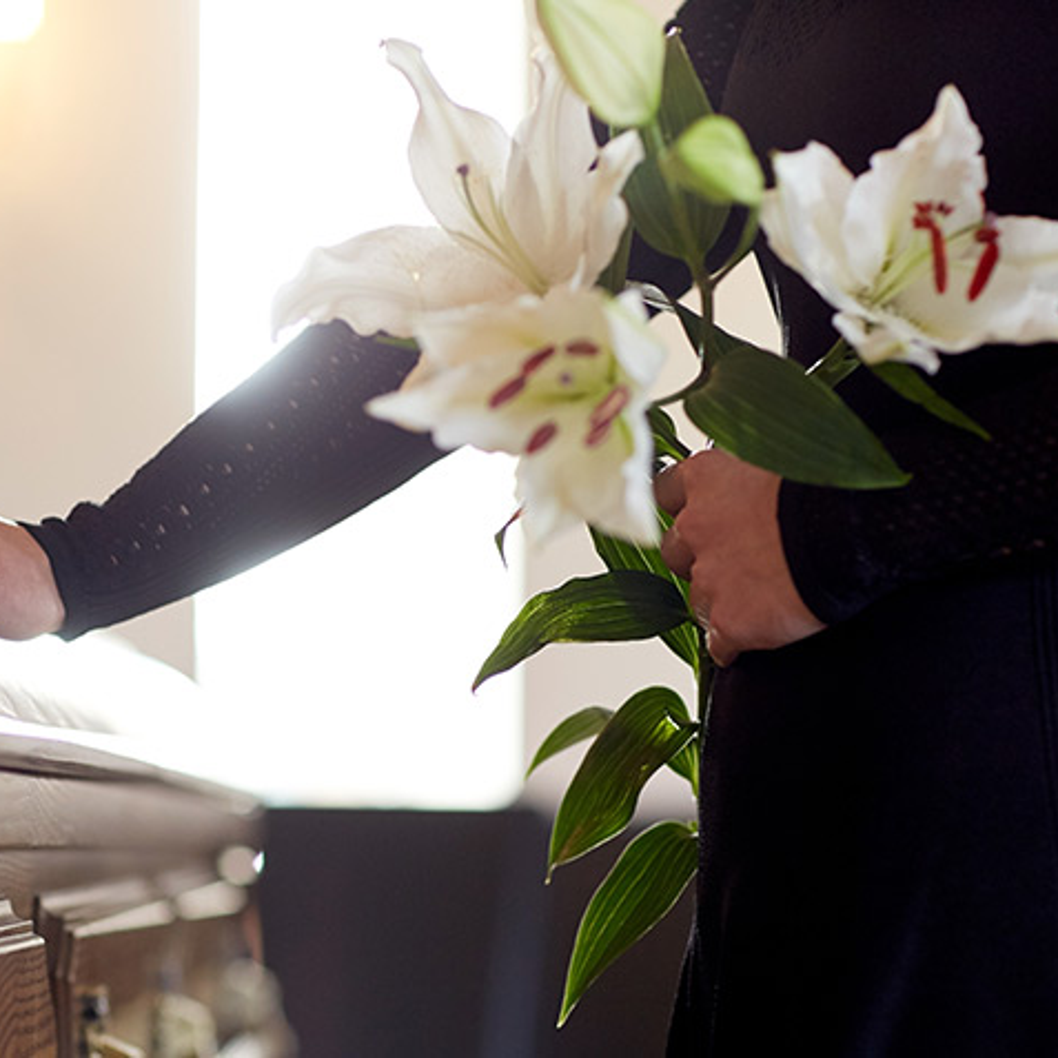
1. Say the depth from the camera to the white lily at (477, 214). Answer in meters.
Approximately 1.090 meters.
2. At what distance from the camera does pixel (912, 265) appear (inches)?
40.5 inches.
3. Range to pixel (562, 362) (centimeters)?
I'd say 94.5 centimeters.
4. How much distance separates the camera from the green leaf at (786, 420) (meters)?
It's roughly 1.040 meters from the lens.
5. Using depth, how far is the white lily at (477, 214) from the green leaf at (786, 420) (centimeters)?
I get 15.4 centimeters.
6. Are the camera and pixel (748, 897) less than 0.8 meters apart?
no
